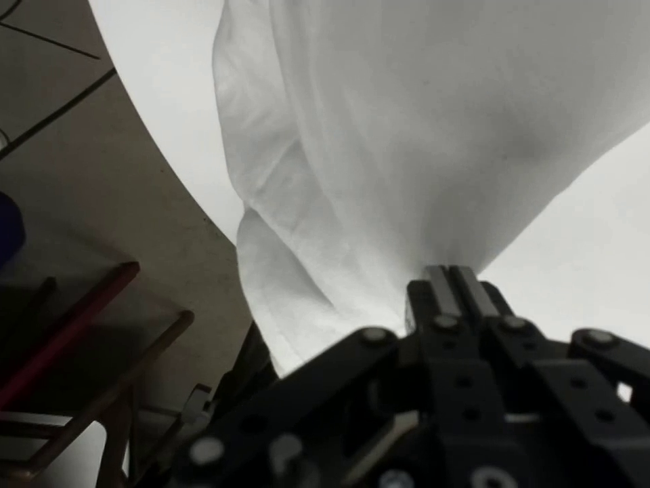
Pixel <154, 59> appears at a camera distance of 43.6 centimetres.
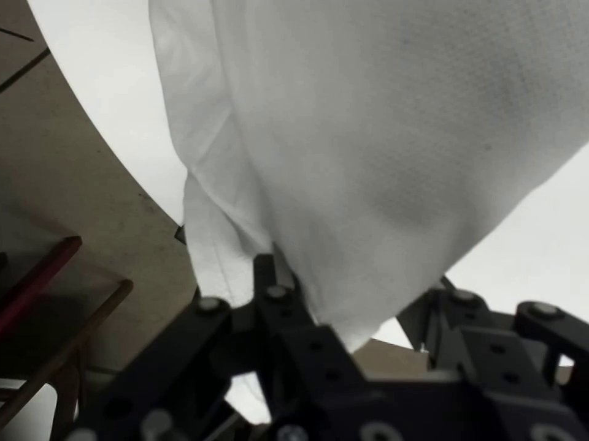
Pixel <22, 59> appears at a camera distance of 116.5 centimetres.
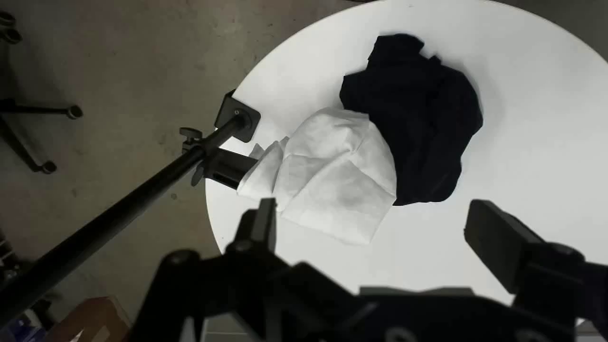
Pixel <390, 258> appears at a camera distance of 83.8 centimetres.
